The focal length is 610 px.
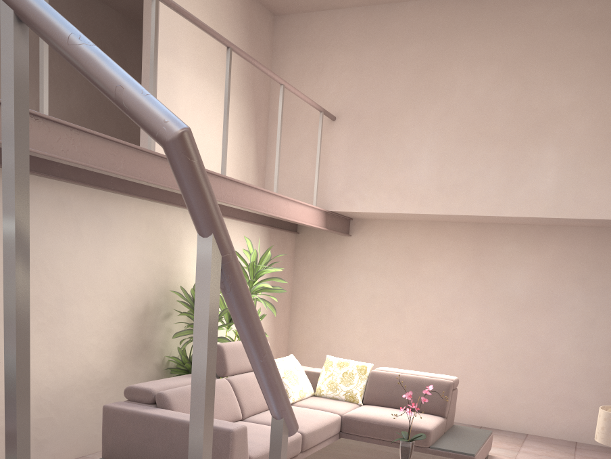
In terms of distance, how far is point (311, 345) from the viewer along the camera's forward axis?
7.58 m

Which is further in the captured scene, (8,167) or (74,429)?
(74,429)

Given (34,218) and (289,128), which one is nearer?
(34,218)

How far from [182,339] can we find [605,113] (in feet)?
14.3

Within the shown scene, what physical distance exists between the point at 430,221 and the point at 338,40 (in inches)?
82.3

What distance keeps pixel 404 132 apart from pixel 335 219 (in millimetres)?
1176

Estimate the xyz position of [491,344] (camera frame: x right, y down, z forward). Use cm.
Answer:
(206, 124, 667)

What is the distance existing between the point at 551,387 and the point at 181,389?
421 cm

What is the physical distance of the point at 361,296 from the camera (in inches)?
290

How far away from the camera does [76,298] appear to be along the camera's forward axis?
4567 millimetres

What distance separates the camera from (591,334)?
626 cm

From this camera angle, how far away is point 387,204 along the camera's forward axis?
664 cm

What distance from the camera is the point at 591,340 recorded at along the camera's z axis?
6251 millimetres

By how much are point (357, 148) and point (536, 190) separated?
1.88m

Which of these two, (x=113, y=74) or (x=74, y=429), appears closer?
(x=113, y=74)

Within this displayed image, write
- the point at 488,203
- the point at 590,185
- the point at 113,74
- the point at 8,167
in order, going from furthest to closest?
the point at 488,203, the point at 590,185, the point at 8,167, the point at 113,74

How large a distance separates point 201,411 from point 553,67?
19.4ft

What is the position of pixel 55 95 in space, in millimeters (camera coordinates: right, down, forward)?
(-2550, -1310, 6837)

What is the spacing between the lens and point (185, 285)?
5.77m

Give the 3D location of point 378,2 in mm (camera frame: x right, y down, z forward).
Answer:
(738, -2187, 6864)

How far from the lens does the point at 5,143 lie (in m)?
1.11

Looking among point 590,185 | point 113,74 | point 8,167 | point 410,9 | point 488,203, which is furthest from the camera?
point 410,9

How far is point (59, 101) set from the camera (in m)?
6.89
